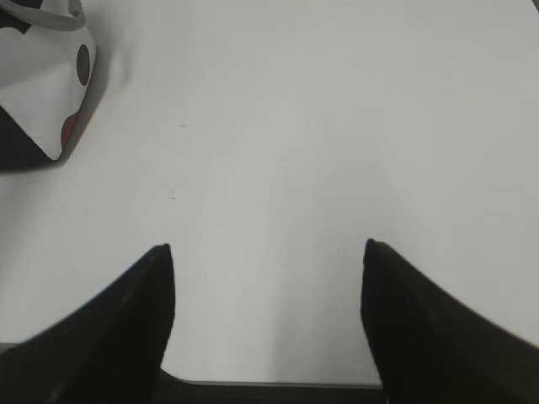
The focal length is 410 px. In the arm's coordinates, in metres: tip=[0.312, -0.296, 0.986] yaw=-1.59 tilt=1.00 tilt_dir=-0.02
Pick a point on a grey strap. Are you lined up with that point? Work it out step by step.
Grey strap: pixel (32, 16)
Going straight down, the gripper lands at: (265, 384)
Gap right in the image ≈ -0.213 m
Gap up in the image ≈ 0.303 m
Image right, in the arm's axes = (cos(yaw), sin(yaw)) = (cos(-1.59), sin(-1.59)) = (-0.019, -1.000)
Image up, in the arm's axes = (-sin(yaw), cos(yaw)) = (1.000, -0.019)
Move = gap right · image right + gap up · image up = -0.213 · (-0.019, -1.000) + 0.303 · (1.000, -0.019) = (0.307, 0.207) m
Target = tip + move = (0.312, -0.296) + (0.307, 0.207) = (0.619, -0.089) m
Length of the move = √(0.307² + 0.207²) = 0.370 m
Lined up (within 0.02 m)? 0.370 ≥ 0.02, so no
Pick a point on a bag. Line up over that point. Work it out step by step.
Bag: pixel (47, 46)
Going straight down, the gripper lands at: (265, 384)
Gap right in the image ≈ -0.216 m
Gap up in the image ≈ 0.308 m
Image right, in the arm's axes = (cos(yaw), sin(yaw)) = (cos(-1.59), sin(-1.59)) = (-0.019, -1.000)
Image up, in the arm's axes = (-sin(yaw), cos(yaw)) = (1.000, -0.019)
Move = gap right · image right + gap up · image up = -0.216 · (-0.019, -1.000) + 0.308 · (1.000, -0.019) = (0.312, 0.210) m
Target = tip + move = (0.312, -0.296) + (0.312, 0.210) = (0.624, -0.086) m
Length of the move = √(0.312² + 0.210²) = 0.376 m
Lined up before moving (within 0.02 m)? 0.376 ≥ 0.02, so no
